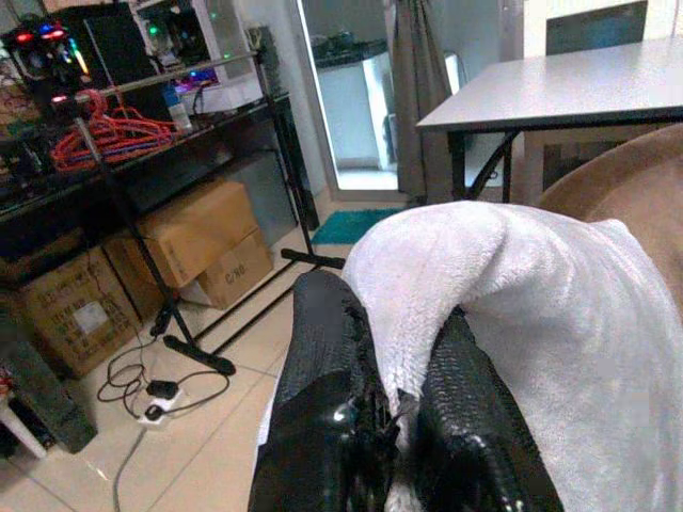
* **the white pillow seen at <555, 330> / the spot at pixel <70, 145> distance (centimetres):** 135.6
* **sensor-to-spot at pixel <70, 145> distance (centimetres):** 116.2
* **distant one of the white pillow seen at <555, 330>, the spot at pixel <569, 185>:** spot at pixel <569, 185>
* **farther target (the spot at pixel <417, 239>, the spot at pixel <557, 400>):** spot at pixel <557, 400>
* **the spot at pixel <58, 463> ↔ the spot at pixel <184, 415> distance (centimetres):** 35.7
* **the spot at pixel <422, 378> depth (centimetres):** 6.3
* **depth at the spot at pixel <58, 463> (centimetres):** 119.9
